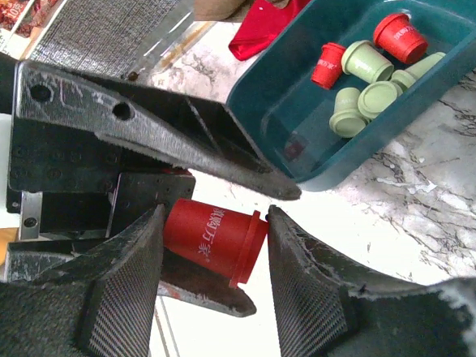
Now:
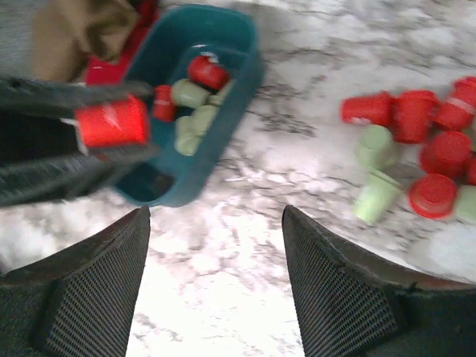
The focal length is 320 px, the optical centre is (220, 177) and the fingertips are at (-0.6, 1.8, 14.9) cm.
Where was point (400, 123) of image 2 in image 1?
out of view
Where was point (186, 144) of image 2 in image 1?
[343, 123]
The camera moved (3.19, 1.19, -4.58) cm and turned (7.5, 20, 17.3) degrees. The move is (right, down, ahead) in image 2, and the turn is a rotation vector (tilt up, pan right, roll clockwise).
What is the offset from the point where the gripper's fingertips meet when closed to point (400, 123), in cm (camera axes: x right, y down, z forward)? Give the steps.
Same point in image 1: out of view, so can't triangulate
Depth by eye ≈ 28.5 cm
Right of the camera ≈ 16.2 cm
Down from the camera ≈ -4.9 cm
From the fingertips = (right, down, depth) − fingertips = (16.2, -4.9, 28.5) − (-0.6, 1.8, 14.9) = (16.8, -6.7, 13.6) cm
Between the fingers? no
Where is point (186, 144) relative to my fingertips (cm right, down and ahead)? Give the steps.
Same point in image 1: (343, 123)
Lens distortion: small
Corrected for the turn = (343, 123) rotated by (-7.5, -20, -17.3) degrees = (213, 152)
Shift in x = 213 − 186 = 27 px
Pixels from centre = 213 − 220 = -7 px
Depth = (focal length × move right − pixels from centre × move ahead) ÷ shift = (320 × 3.19 − (-7) × (-4.58)) ÷ 27 = (1020.8 − 32.06) ÷ 27 = 988.74 ÷ 27 = 36.6 cm
Right of the camera = (x − centre x) × depth ÷ focal length = (186 − 220) × 36.6 ÷ 320 = -3.9 cm
Down from the camera = (y − centre y) × depth ÷ focal length = (144 − 177) × 36.6 ÷ 320 = -3.8 cm
From the fingertips = (right, down, depth) − fingertips = (-3.9, -3.8, 36.6) − (-0.6, 1.8, 14.9) = (-3.3, -5.6, 21.7) cm
Between the fingers? no
